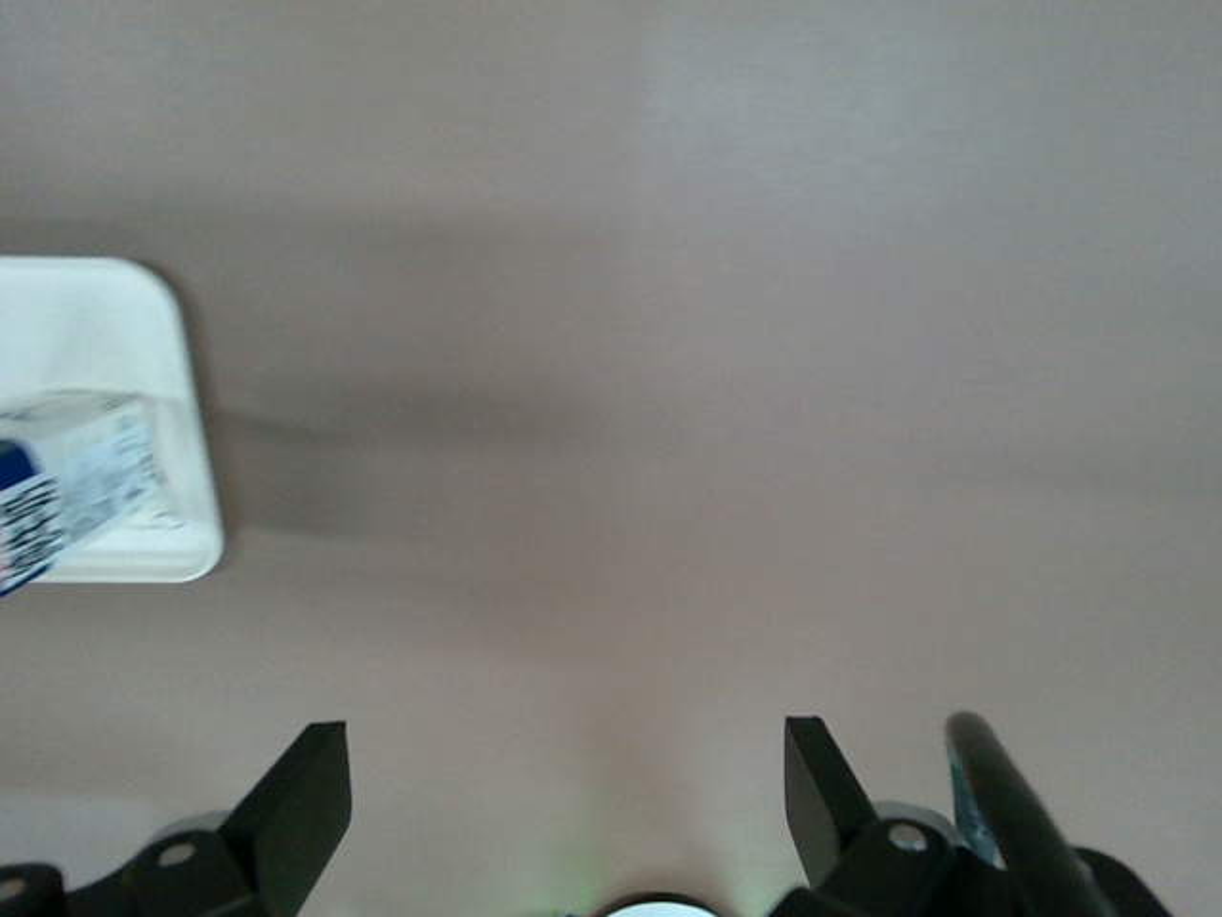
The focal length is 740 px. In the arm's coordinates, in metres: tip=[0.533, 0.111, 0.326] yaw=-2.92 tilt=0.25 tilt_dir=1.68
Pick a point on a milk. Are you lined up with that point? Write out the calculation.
Milk: pixel (67, 497)
Spot straight below the gripper: (607, 369)
Offset right in the image ≈ -0.296 m
Offset up in the image ≈ -0.047 m
Image right, in the arm's axes = (cos(yaw), sin(yaw)) = (cos(-2.92), sin(-2.92)) = (-0.976, -0.220)
Image up, in the arm's axes = (-sin(yaw), cos(yaw)) = (0.220, -0.976)
Move = offset right × image right + offset up × image up = -0.296 × (-0.976, -0.220) + (-0.047) × (0.220, -0.976) = (0.279, 0.111) m
Goal = tip + move = (0.533, 0.111) + (0.279, 0.111) = (0.812, 0.222) m
Distance to move = √(0.279² + 0.111²) = 0.300 m
Lined up (within 0.02 m)? 0.300 ≥ 0.02, so no
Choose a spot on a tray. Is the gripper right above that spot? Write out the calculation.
Tray: pixel (115, 325)
Spot straight below the gripper: (607, 369)
Offset right in the image ≈ -0.300 m
Offset up in the image ≈ 0.033 m
Image right, in the arm's axes = (cos(yaw), sin(yaw)) = (cos(-2.92), sin(-2.92)) = (-0.976, -0.220)
Image up, in the arm's axes = (-sin(yaw), cos(yaw)) = (0.220, -0.976)
Move = offset right × image right + offset up × image up = -0.300 × (-0.976, -0.220) + 0.033 × (0.220, -0.976) = (0.300, 0.034) m
Goal = tip + move = (0.533, 0.111) + (0.300, 0.034) = (0.833, 0.145) m
Distance to move = √(0.300² + 0.034²) = 0.302 m
Lined up (within 0.02 m)? 0.302 ≥ 0.02, so no
